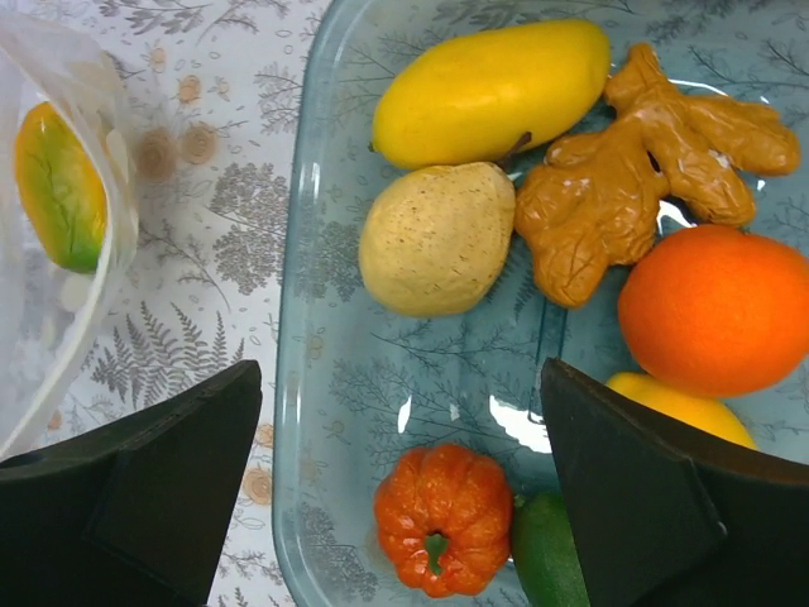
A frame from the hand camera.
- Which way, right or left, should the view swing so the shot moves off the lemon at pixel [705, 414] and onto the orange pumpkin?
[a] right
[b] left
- [b] left
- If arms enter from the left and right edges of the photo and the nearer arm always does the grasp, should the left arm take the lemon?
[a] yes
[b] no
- [b] no
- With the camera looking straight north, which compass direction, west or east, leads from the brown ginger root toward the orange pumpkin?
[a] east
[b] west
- [b] west
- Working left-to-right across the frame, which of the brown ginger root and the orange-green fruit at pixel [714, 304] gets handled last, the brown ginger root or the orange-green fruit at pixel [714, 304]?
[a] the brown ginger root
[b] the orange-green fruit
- [b] the orange-green fruit
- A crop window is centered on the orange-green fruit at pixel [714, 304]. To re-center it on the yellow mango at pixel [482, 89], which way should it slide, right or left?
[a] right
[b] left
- [b] left
